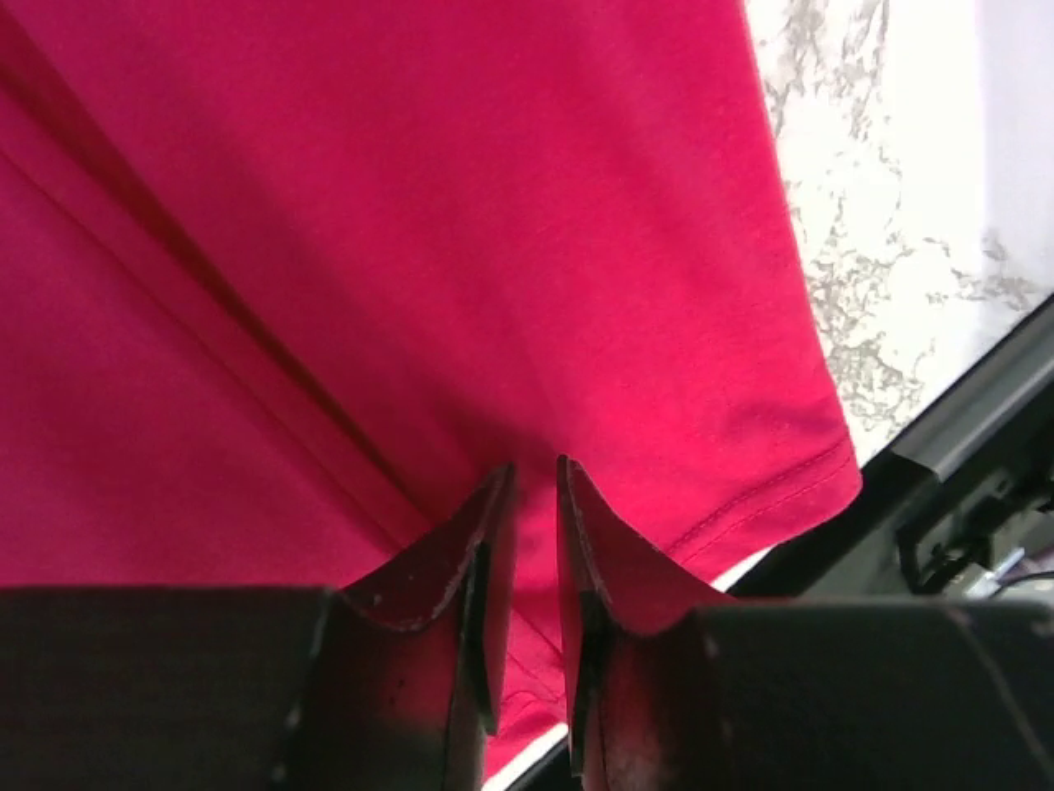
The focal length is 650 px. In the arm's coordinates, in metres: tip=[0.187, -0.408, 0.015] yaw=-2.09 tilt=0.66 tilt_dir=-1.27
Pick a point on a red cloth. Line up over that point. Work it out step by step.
Red cloth: pixel (341, 256)
Where the gripper would land: (523, 473)
Error right in the image ~ -0.036 m
Error up in the image ~ 0.054 m
Image right, in the arm's axes = (cos(yaw), sin(yaw)) = (cos(-2.09), sin(-2.09)) = (-0.496, -0.868)
Image up, in the arm's axes = (-sin(yaw), cos(yaw)) = (0.868, -0.496)
Move = error right * image right + error up * image up = -0.036 * (-0.496, -0.868) + 0.054 * (0.868, -0.496) = (0.065, 0.004) m
New position = tip + move = (0.187, -0.408) + (0.065, 0.004) = (0.252, -0.404) m
Distance to move = sqrt(0.065**2 + 0.004**2) = 0.065 m
Lined up before moving (within 0.02 m)? 0.065 >= 0.02, so no
